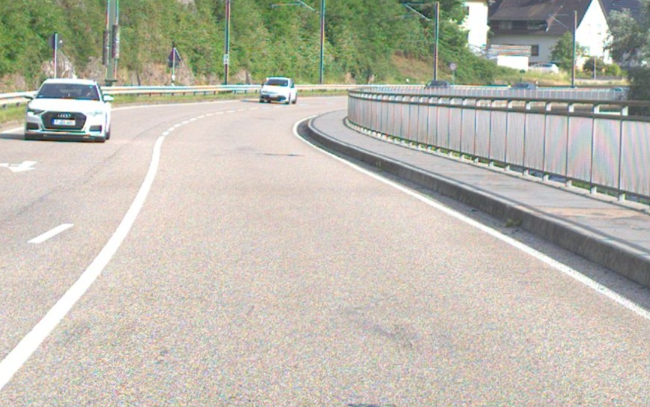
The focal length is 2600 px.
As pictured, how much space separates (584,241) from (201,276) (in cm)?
519

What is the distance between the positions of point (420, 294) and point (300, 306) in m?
1.34

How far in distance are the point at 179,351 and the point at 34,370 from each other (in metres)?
1.14

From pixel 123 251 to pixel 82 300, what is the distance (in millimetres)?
4323

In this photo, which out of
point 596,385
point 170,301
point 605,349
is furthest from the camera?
point 170,301

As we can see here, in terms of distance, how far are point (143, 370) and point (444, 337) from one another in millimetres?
2282

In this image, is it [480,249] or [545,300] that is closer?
[545,300]

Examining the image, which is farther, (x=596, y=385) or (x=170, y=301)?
(x=170, y=301)

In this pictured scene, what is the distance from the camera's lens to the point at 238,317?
15.4m

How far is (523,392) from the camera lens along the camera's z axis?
12137mm

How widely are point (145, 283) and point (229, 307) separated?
5.69 feet

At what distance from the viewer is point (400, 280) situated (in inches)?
715

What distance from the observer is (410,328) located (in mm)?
14973

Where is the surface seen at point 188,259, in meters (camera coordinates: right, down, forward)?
(-1.05, 0.42, 19.83)

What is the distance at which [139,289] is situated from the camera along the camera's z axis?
56.1 ft

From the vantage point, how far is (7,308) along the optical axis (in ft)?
51.4

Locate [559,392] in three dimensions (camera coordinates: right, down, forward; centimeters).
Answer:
(109, 87, 1206)

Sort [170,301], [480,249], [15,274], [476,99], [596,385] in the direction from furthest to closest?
[476,99]
[480,249]
[15,274]
[170,301]
[596,385]

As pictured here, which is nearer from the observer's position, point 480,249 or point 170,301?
point 170,301

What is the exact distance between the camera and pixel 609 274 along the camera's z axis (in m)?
19.0

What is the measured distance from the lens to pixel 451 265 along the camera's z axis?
19.7 metres

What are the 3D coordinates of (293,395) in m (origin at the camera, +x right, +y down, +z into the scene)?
(-0.14, 0.87, 11.87)

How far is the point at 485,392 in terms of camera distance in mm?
12072
